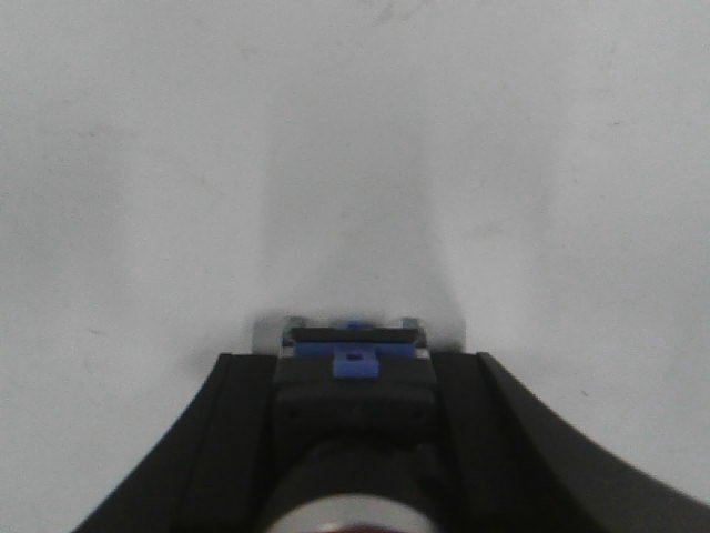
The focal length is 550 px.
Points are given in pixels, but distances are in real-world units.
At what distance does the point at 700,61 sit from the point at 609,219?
38mm

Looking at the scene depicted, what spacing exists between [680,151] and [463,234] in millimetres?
51

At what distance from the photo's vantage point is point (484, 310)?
0.437 ft

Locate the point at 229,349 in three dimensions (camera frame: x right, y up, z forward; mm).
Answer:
(-30, -25, 133)

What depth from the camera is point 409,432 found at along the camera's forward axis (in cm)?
9.5

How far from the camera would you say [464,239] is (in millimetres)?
129

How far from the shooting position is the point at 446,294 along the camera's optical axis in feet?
0.433

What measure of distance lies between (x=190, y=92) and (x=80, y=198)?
0.113 ft

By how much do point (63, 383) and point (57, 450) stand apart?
1.9cm

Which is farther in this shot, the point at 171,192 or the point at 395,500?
the point at 171,192

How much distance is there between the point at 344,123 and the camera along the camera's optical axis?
0.121 m

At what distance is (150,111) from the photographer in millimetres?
119

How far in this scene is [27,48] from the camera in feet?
0.376

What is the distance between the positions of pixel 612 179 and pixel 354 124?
0.197 ft

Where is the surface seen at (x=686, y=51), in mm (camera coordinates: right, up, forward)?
(71, 42, 119)

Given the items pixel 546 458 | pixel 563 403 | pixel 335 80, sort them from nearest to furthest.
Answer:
pixel 546 458 → pixel 335 80 → pixel 563 403

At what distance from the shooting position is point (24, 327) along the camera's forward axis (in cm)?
13.1

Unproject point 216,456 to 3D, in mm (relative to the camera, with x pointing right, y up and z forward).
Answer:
(-21, -32, 83)

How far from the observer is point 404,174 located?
12.4cm

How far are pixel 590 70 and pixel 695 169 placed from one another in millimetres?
34

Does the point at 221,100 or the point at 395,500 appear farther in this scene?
the point at 221,100

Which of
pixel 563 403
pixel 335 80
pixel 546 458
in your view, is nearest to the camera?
pixel 546 458
